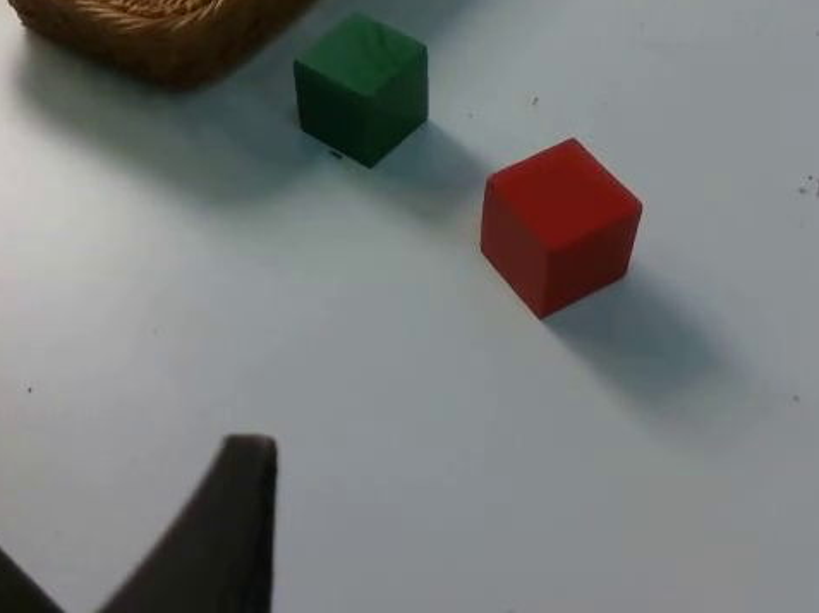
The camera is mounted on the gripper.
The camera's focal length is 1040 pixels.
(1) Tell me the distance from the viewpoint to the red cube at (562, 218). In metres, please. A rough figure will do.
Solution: roughly 0.44 metres
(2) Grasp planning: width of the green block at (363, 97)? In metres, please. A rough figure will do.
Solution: roughly 0.07 metres
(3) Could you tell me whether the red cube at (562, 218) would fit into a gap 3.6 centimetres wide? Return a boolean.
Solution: false
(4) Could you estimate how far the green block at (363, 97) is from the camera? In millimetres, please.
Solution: roughly 504 millimetres
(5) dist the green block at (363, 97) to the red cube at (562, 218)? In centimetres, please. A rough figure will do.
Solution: roughly 12 centimetres
